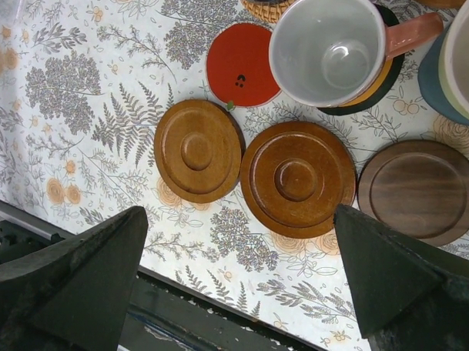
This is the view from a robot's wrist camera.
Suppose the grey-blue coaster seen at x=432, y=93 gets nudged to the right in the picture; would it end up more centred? no
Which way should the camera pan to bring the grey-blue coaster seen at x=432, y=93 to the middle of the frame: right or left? right
